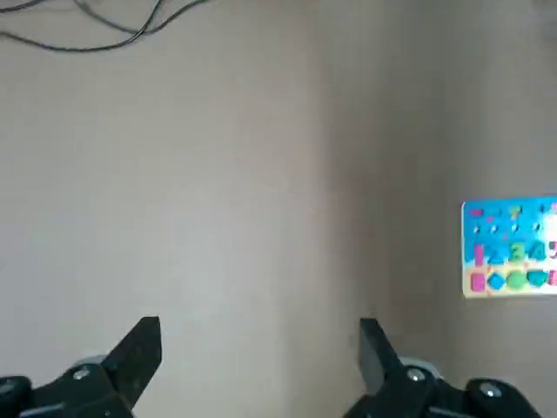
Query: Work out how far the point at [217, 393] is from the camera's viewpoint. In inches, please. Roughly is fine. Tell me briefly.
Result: About 25 inches from the camera.
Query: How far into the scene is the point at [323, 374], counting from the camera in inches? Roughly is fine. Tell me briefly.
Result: That's 25 inches.
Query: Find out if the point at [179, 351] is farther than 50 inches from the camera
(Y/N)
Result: N
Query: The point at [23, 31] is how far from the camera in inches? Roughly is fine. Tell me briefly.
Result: That's 23 inches.
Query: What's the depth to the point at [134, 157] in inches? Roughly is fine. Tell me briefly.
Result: Somewhere near 24 inches.
